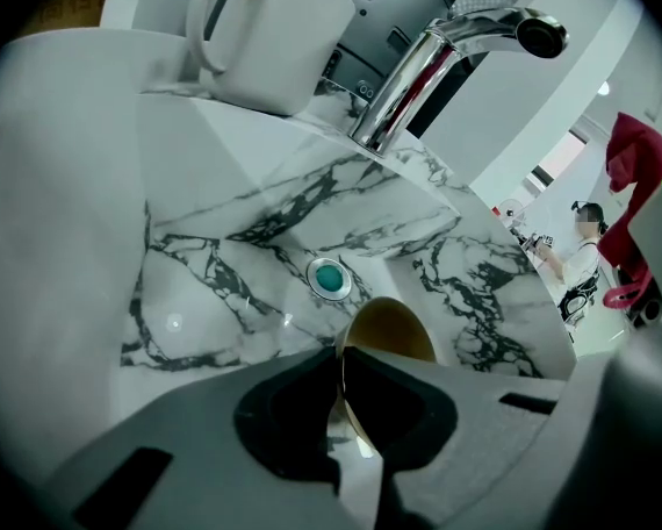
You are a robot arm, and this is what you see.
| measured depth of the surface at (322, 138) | 11.4 cm |
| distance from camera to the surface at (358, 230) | 21.3 cm |
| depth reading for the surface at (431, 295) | 28.0 cm |
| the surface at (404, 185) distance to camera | 16.6 cm |
